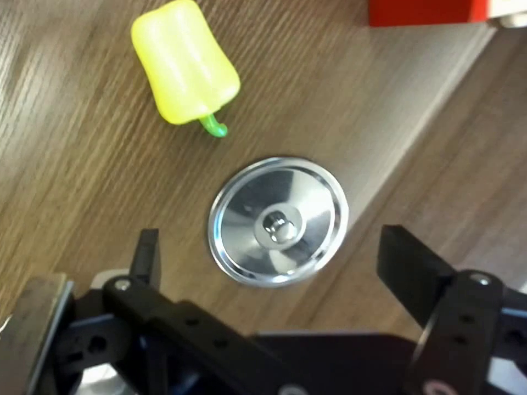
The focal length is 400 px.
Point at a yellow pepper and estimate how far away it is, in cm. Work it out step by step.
Pixel: (185, 63)
Opposite edges: (151, 90), (226, 56)
Apparent size = sqrt((226 - 151)^2 + (90 - 56)^2) = 82 px
True size: about 4.6 cm
Depth = focal length * true size / apparent size = 400 * 4.6 / 82 = 22.4 cm
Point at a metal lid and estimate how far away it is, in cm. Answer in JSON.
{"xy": [279, 222], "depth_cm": 29.6}
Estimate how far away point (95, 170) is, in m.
0.268
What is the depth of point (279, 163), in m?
0.280
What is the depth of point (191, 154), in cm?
27.2
